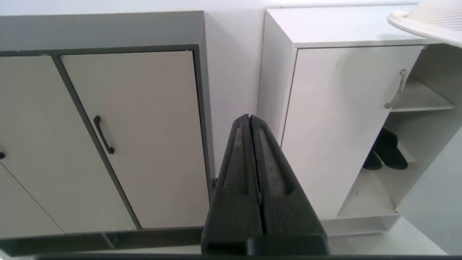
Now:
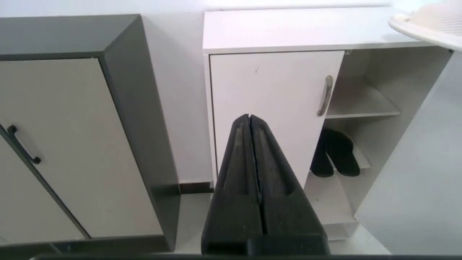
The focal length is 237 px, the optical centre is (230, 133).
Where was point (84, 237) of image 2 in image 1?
[135, 228]
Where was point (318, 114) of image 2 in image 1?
[386, 107]
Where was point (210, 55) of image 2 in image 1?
[298, 49]
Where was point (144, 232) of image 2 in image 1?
[194, 223]
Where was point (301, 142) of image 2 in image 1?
[362, 135]
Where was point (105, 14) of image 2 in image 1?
[170, 10]
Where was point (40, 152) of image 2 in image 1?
[115, 143]
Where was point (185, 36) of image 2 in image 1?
[244, 32]
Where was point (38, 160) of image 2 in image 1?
[112, 150]
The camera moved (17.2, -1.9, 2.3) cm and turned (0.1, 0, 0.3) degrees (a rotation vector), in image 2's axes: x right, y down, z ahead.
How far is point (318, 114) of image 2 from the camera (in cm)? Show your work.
Same point in image 1: (386, 107)
Lens distortion: small
Corrected for the turn = (386, 107) rotated by (-0.1, 0, -0.3) degrees = (386, 107)
Disparity in x = 386 − 318 = 68 px
Pixels from centre = 386 − 230 = 156 px
Depth = (focal length × move right − pixels from centre × move ahead) / disparity = (237 × 17.2 − 156 × 2.3) / 68 = (4076.4 − 358.8) / 68 = 3717.6 / 68 = 54.7 cm
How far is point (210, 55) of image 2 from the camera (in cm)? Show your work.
Same point in image 1: (298, 49)
Lens distortion: small
Corrected for the turn = (298, 49) rotated by (-0.1, 0, -0.3) degrees = (298, 49)
Disparity in x = 298 − 210 = 88 px
Pixels from centre = 298 − 230 = 68 px
Depth = (focal length × move right − pixels from centre × move ahead) / disparity = (237 × 17.2 − 68 × 2.3) / 88 = (4076.4 − 156.4) / 88 = 3920 / 88 = 44.5 cm
